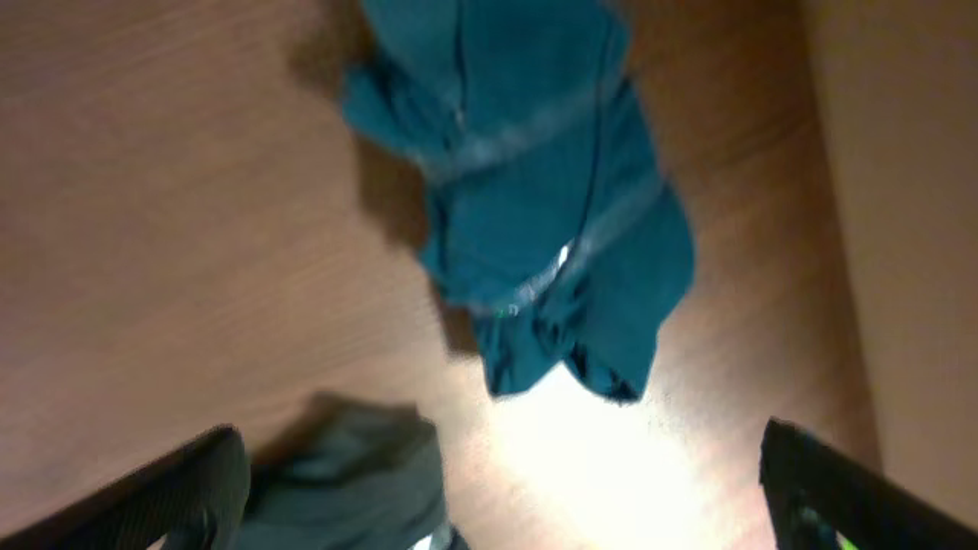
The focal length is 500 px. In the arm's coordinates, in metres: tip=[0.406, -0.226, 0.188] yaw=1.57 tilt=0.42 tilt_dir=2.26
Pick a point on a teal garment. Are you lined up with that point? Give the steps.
Teal garment: pixel (491, 93)
Going straight down, the gripper lands at: (372, 282)
Gap right in the image ≈ 0.050 m
Gap up in the image ≈ 0.093 m
Image right, in the arm's axes = (cos(yaw), sin(yaw)) = (cos(1.57), sin(1.57)) = (0.001, 1.000)
Image up, in the arm's axes = (-sin(yaw), cos(yaw)) = (-1.000, 0.001)
Move = gap right · image right + gap up · image up = 0.050 · (0.001, 1.000) + 0.093 · (-1.000, 0.001) = (-0.093, 0.050) m
New position = tip + move = (0.406, -0.226) + (-0.093, 0.050) = (0.313, -0.176) m
Distance to move = √((-0.093)² + 0.050²) = 0.106 m
Lined up (within 0.02 m)? 0.106 ≥ 0.02, so no
